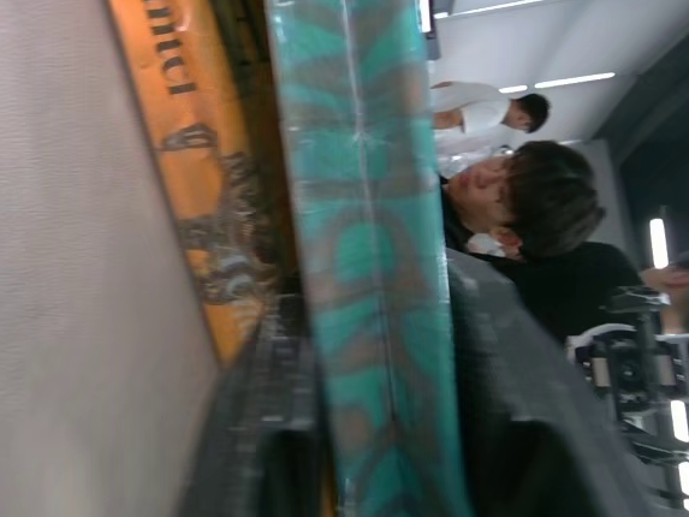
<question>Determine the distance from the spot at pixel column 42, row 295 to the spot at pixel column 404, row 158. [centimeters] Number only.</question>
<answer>6.7</answer>
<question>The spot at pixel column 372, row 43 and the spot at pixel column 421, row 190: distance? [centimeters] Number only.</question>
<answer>2.2</answer>
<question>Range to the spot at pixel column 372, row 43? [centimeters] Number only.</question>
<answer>6.5</answer>
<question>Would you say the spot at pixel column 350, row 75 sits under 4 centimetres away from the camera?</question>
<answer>No</answer>
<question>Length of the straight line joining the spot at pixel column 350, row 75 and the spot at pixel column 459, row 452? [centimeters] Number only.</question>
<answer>5.4</answer>
